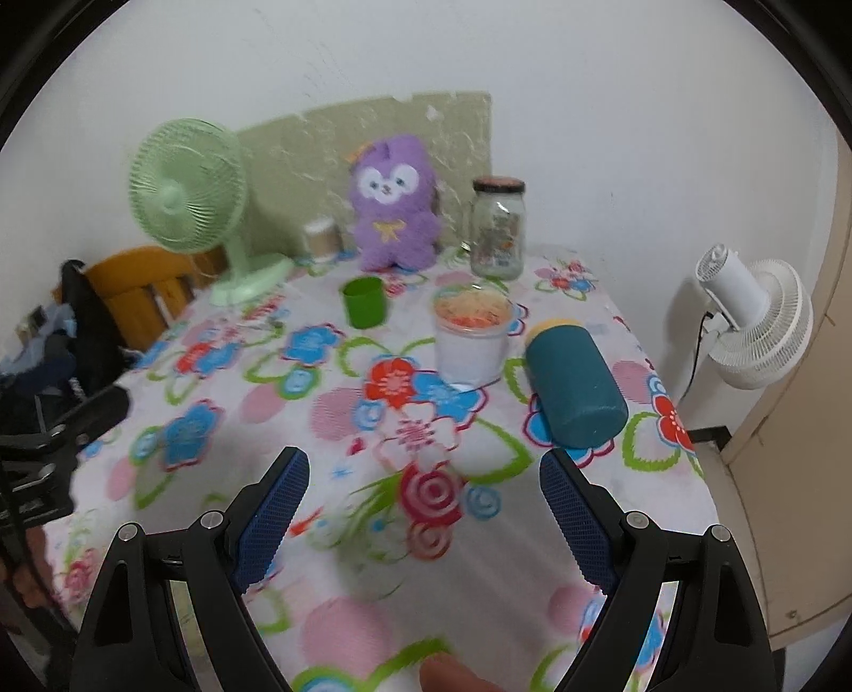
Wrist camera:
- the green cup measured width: 5.1 centimetres
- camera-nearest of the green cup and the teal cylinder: The teal cylinder
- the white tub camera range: 25.6 centimetres
